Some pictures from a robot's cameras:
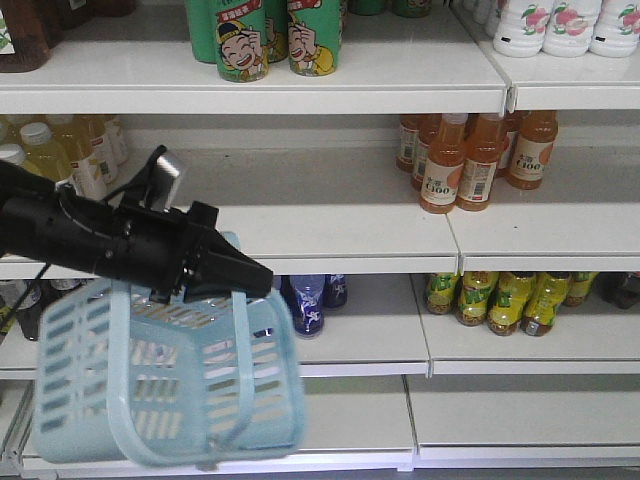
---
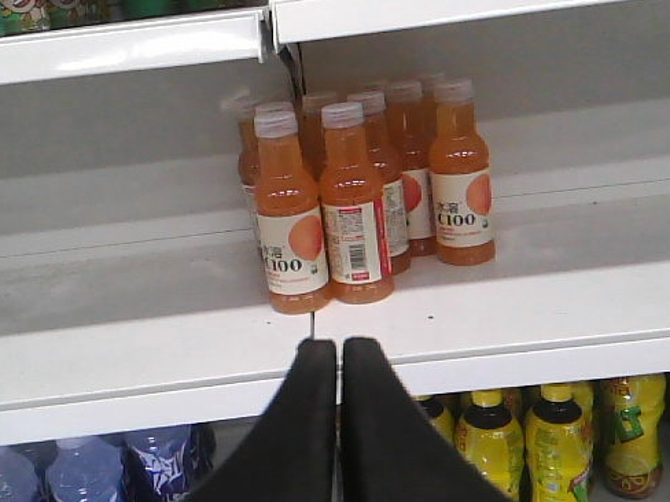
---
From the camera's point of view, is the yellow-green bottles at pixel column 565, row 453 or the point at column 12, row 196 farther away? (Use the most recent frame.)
The point at column 12, row 196
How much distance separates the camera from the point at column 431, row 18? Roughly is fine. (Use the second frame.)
18 inches
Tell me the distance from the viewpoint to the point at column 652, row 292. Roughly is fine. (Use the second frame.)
25 inches
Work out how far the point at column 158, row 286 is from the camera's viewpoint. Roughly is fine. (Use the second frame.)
31 inches
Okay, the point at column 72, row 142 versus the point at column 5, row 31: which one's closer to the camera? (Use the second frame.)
The point at column 5, row 31
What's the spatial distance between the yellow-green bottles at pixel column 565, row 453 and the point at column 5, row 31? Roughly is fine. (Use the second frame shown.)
25 inches
